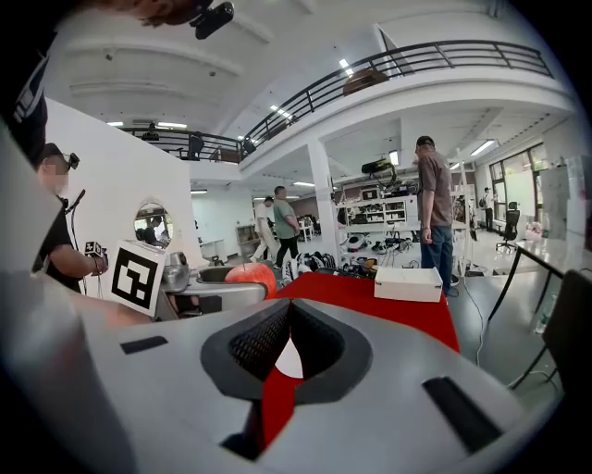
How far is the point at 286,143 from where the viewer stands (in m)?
2.48

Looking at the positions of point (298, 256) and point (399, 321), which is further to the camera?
point (298, 256)

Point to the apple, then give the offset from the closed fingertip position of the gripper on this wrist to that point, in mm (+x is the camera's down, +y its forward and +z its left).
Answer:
(252, 275), offset (6, 81, 54)

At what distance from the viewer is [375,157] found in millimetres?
3537

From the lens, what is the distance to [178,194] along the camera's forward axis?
1.39 meters

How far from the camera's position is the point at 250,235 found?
17.016 ft

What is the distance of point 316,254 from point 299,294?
171.1cm

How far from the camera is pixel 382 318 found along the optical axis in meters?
0.37

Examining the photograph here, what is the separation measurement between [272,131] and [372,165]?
2661 millimetres

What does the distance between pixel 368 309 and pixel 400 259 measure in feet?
6.13

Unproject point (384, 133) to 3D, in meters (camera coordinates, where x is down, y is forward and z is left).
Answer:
(-2.088, 2.264, -1.859)

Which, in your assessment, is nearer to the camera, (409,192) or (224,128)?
(409,192)

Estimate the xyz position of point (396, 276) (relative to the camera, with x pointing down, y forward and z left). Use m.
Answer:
(0.164, 0.457, -0.388)

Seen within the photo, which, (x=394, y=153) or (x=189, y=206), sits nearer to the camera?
(x=189, y=206)

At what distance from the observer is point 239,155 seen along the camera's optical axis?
3873 mm

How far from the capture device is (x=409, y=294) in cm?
39.2

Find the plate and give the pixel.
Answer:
(289, 358)

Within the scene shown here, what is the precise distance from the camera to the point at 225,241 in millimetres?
4479

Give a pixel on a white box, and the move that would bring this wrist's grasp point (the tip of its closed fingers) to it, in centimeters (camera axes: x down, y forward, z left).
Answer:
(407, 283), offset (12.2, 28.9, -39.7)

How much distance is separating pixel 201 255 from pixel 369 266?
2.77 m
